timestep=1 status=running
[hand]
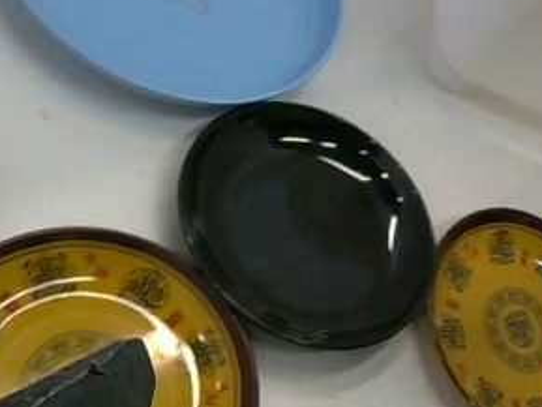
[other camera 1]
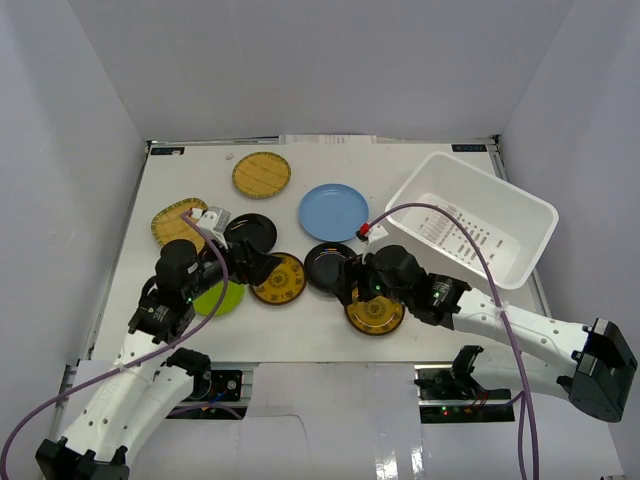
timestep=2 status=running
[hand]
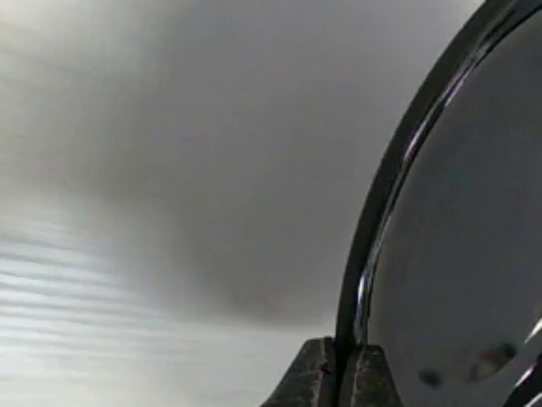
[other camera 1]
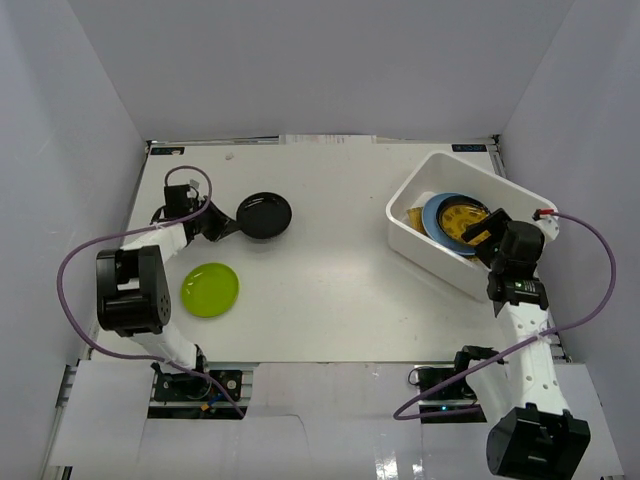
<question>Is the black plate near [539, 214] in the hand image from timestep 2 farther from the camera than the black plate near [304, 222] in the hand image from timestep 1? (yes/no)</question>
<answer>no</answer>
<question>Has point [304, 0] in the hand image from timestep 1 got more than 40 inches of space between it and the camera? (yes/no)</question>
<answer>no</answer>
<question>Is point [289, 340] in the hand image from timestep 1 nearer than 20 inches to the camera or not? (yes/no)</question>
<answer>yes</answer>
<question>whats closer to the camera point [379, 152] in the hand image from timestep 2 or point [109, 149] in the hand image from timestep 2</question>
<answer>point [109, 149] in the hand image from timestep 2</answer>
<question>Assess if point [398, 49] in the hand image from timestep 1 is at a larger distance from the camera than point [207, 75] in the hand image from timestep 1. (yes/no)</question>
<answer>yes</answer>
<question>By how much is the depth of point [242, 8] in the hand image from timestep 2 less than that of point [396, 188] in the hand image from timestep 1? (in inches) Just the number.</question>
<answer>9.7</answer>
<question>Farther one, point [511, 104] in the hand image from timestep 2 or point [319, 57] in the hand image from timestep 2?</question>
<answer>point [319, 57] in the hand image from timestep 2</answer>
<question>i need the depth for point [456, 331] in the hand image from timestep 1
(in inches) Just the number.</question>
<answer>16.7</answer>
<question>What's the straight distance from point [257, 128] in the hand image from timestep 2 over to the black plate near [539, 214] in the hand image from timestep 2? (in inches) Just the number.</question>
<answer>3.0</answer>
